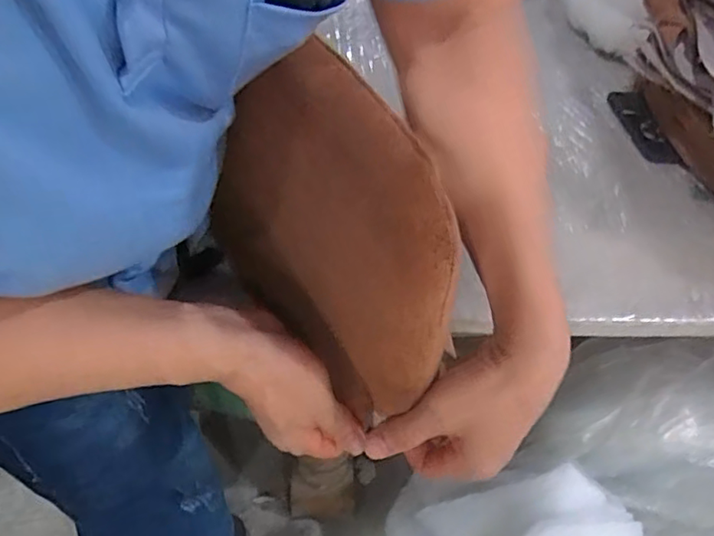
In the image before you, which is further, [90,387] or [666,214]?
[666,214]

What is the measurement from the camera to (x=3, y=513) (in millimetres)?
1097

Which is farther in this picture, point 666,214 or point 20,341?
point 666,214

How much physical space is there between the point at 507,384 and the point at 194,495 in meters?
0.382

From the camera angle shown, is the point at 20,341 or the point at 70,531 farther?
the point at 70,531

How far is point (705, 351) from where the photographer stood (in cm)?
82.4

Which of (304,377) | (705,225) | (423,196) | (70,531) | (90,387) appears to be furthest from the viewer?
(70,531)

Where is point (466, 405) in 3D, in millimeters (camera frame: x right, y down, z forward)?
(72, 89, 377)

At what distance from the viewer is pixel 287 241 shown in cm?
45.6

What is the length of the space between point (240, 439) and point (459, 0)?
1.045 m

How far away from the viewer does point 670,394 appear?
32.41 inches

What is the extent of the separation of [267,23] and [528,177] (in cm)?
17.9

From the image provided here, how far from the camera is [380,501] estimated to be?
1.127m

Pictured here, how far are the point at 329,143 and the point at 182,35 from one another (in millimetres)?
116

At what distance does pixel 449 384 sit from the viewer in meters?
0.383

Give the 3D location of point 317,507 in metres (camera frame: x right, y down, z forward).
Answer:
(-0.076, 0.461, 1.118)

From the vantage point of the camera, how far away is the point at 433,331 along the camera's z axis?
35.5cm

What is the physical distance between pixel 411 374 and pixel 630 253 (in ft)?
1.141

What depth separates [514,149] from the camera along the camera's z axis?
14.24 inches

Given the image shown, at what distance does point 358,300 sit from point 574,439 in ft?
2.034

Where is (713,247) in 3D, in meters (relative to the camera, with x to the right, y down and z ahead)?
(0.379, -0.022, 0.616)

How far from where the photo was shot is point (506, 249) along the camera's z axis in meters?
0.375

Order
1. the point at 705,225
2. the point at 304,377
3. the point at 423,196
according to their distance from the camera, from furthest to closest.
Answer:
the point at 705,225 → the point at 304,377 → the point at 423,196
